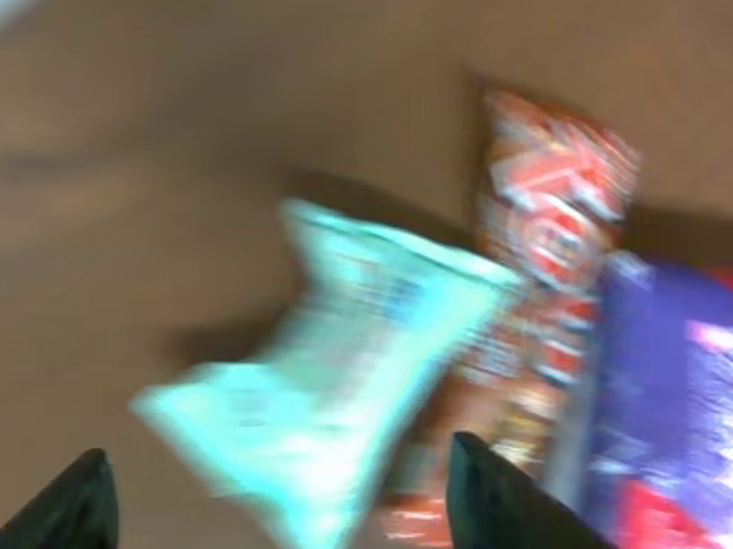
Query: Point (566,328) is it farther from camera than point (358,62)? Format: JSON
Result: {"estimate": false}
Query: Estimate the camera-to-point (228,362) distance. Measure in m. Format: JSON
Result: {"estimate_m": 0.254}
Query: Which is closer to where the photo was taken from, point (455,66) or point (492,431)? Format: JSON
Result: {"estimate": "point (492,431)"}
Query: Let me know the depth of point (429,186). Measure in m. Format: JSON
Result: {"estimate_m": 0.273}
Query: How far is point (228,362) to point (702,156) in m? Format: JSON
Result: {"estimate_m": 0.211}
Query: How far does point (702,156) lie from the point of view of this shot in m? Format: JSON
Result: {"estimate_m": 0.285}
